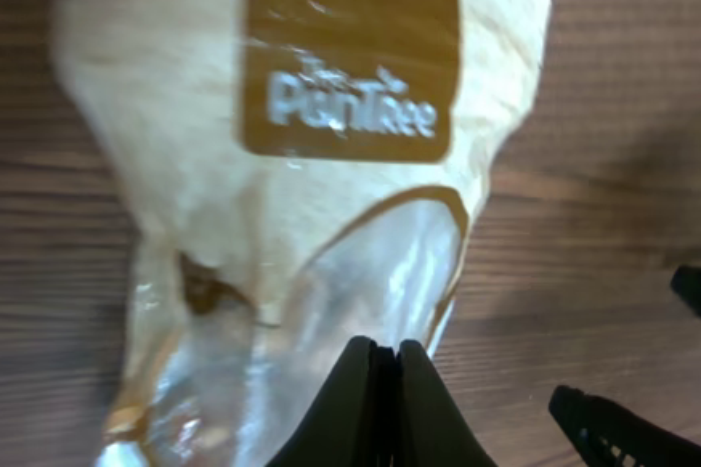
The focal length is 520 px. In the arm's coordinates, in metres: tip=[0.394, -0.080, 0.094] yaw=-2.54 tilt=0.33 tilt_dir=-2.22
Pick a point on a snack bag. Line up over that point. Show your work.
Snack bag: at (299, 63)
Spot straight below the gripper: (316, 227)
Error right in the picture: about -0.002 m
Error up in the picture: about 0.045 m
Picture right, in the arm's axes = (cos(yaw), sin(yaw)) = (cos(-2.54), sin(-2.54)) = (-0.824, -0.566)
Picture up, in the arm's axes = (-sin(yaw), cos(yaw)) = (0.566, -0.824)
Move = error right * picture right + error up * picture up = -0.002 * (-0.824, -0.566) + 0.045 * (0.566, -0.824) = (0.027, -0.036) m
Target = tip + move = (0.394, -0.080) + (0.027, -0.036) = (0.421, -0.116) m
Distance to move = sqrt(0.027^2 + (-0.036)^2) = 0.045 m
Already lined up (within 0.02 m)? 0.045 >= 0.02, so no
